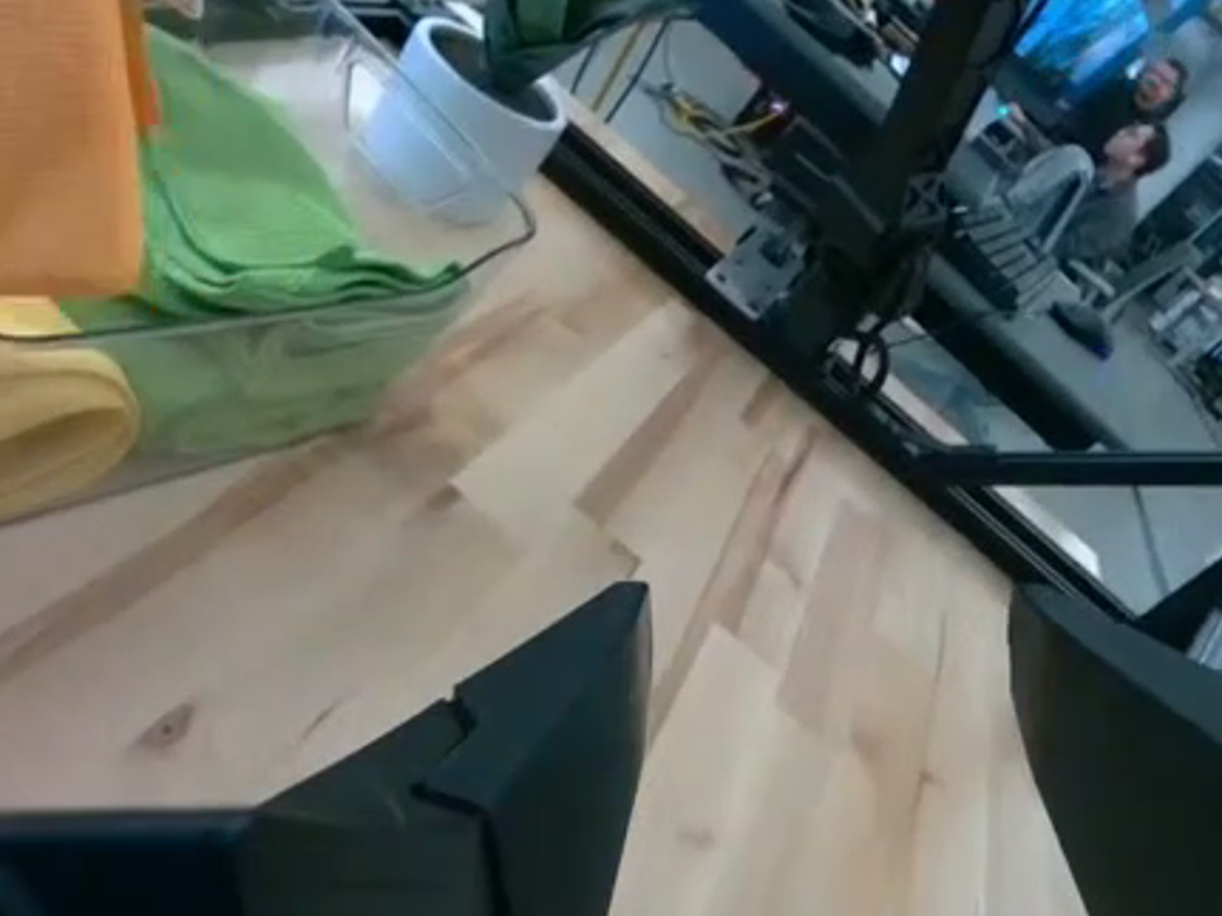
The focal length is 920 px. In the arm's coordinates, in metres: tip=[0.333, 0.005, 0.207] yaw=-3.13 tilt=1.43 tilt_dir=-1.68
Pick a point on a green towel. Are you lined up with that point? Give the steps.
Green towel: at (245, 384)
Going straight down, the gripper lands: below the image
Offset right in the image ≈ -0.096 m
Offset up in the image ≈ 0.168 m
Image right, in the arm's axes = (cos(yaw), sin(yaw)) = (cos(-3.13), sin(-3.13)) = (-1.000, -0.012)
Image up, in the arm's axes = (-sin(yaw), cos(yaw)) = (0.012, -1.000)
Move = offset right × image right + offset up × image up = -0.096 × (-1.000, -0.012) + 0.168 × (0.012, -1.000) = (0.098, -0.167) m
Target = tip + move = (0.333, 0.005) + (0.098, -0.167) = (0.431, -0.162) m
Length of the move = √(0.098² + (-0.167)²) = 0.194 m
Lined up (within 0.02 m)? 0.194 ≥ 0.02, so no
